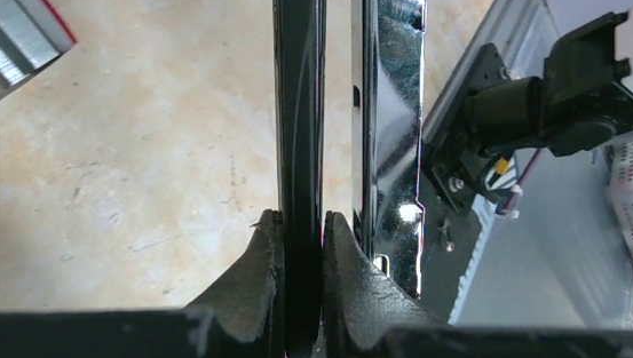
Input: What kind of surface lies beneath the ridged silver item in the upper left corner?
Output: A mottled beige surface
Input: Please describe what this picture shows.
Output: The picture shows dark gripper fingers around a long, shiny black and silver object above a mottled beige surface, with a black mechanical device on the right.
Input: nearer the camera? point (254,169) or the staples at (4,21)
Tell me briefly.
Output: The staples at (4,21), by the look of it.
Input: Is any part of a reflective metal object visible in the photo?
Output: Yes, it is.
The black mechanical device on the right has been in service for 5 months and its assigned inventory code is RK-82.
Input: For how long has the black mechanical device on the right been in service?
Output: The black mechanical device on the right has been in service for 5 months.
